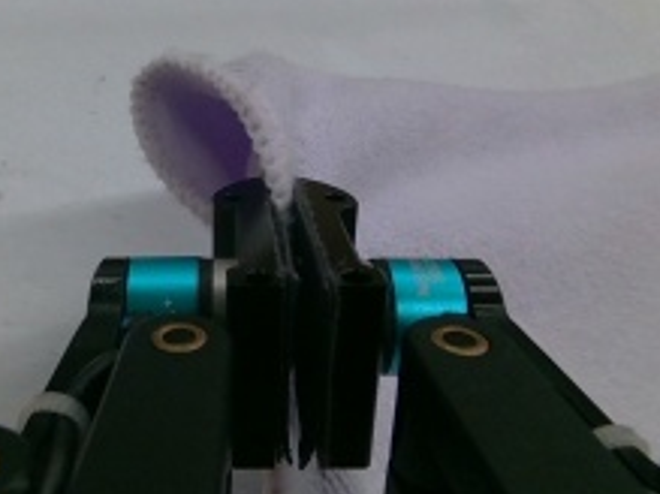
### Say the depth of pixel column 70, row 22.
8.7 inches

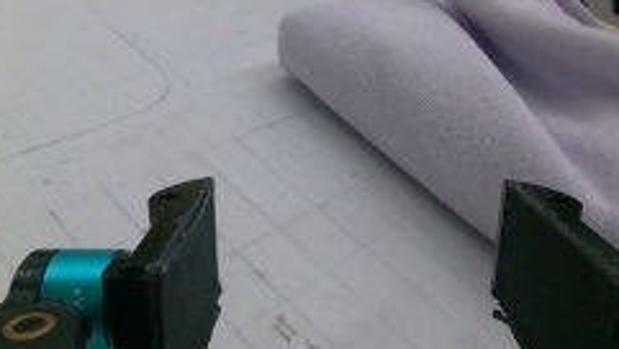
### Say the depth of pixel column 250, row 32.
12.1 inches

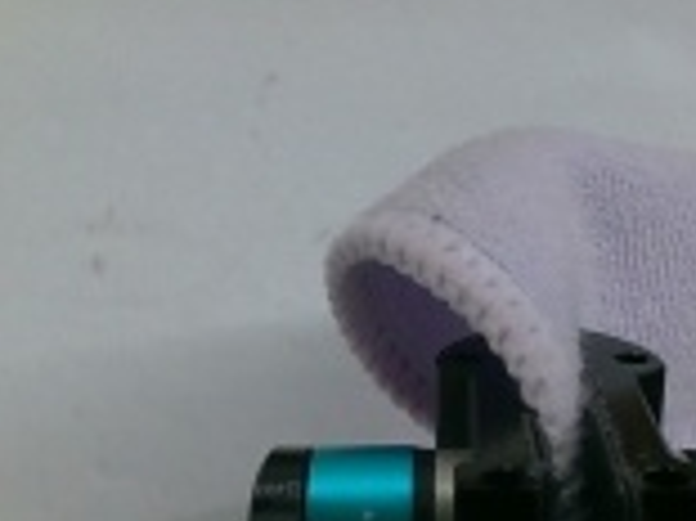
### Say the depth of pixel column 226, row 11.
8.9 inches

